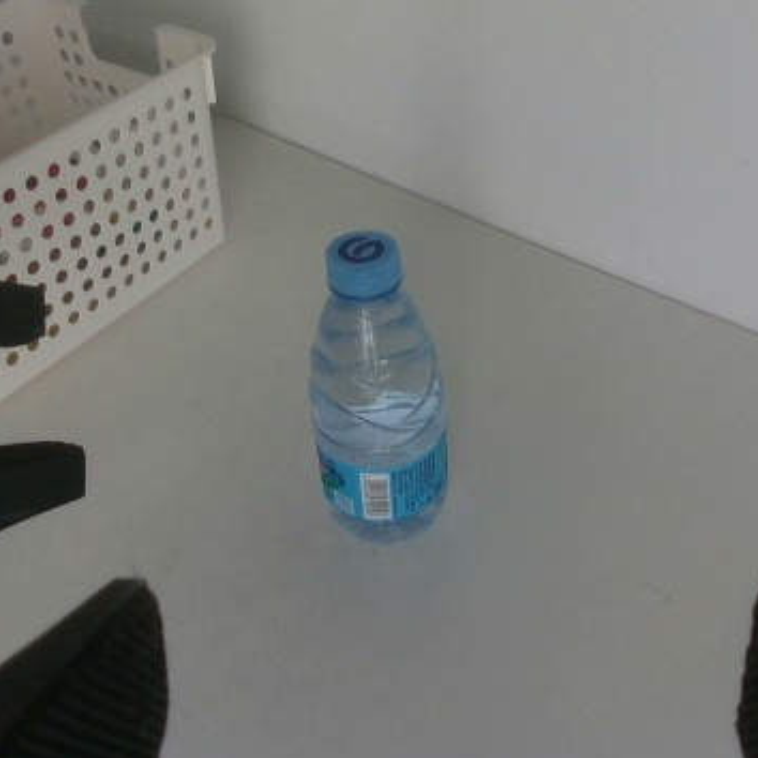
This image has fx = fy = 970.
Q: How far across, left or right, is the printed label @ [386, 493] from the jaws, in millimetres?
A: left: 16 millimetres
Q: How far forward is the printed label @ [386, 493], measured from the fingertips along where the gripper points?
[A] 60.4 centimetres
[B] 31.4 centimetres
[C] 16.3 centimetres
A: B
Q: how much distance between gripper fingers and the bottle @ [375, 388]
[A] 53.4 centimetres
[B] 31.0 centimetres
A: B
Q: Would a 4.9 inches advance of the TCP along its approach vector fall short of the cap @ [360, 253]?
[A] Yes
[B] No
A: A
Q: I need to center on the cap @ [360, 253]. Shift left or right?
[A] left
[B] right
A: A
